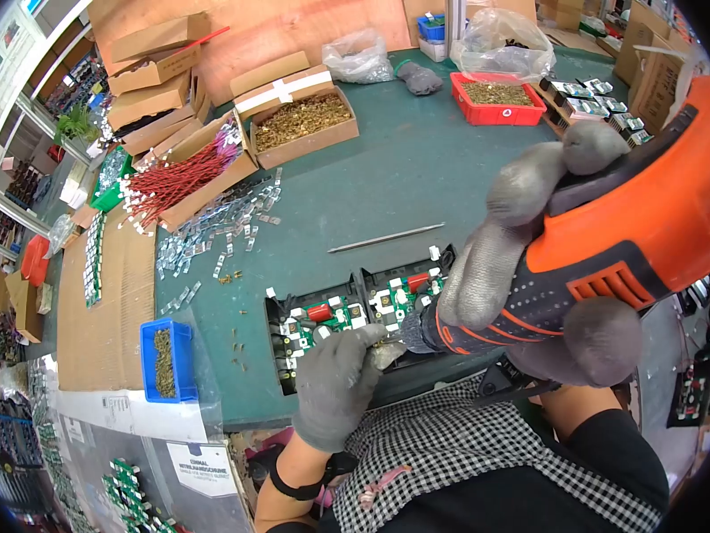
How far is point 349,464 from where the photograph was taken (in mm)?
282

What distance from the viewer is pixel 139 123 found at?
1.481 ft

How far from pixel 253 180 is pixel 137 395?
52.6 cm

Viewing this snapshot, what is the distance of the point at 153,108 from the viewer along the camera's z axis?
42.9 centimetres

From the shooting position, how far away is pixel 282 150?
18.80 inches

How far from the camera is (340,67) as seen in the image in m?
0.492

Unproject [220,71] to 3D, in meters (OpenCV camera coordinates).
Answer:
(-0.391, -0.574, 0.582)

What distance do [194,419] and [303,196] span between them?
1.491 feet

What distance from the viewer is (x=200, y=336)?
41.3 cm

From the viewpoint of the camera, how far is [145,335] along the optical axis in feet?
1.250

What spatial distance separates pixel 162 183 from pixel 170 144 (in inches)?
9.71

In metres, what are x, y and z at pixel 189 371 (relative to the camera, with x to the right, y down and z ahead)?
(-0.284, 0.186, 0.387)

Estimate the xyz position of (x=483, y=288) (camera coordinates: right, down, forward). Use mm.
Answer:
(47, 8, 93)

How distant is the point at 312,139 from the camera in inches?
18.68

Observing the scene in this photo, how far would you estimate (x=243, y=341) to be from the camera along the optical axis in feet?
1.322

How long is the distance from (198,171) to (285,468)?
497 mm
